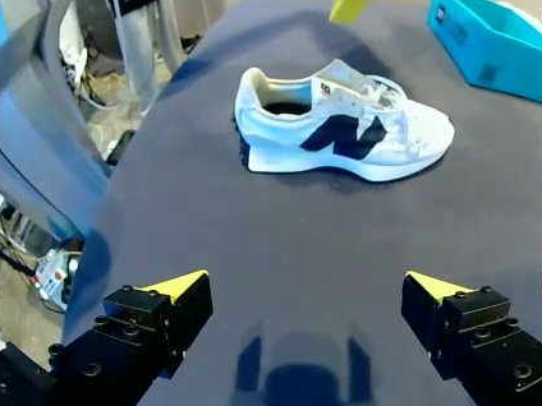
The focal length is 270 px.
(1) For this image, determine the depth of the surface at x=293, y=47.
Solution: 20.4 inches
(2) Relative to the camera, is the surface at x=239, y=333 nearer than the surface at x=432, y=8? (Y/N)
Solution: Y
(3) Let me know the depth of the surface at x=418, y=143.
Solution: 11.2 inches
(4) Is the surface at x=252, y=65 more than 30 inches from where the picture was taken? (Y/N)
Solution: N
(5) what is distance of the surface at x=494, y=162 to the camera
Solution: 12.1 inches
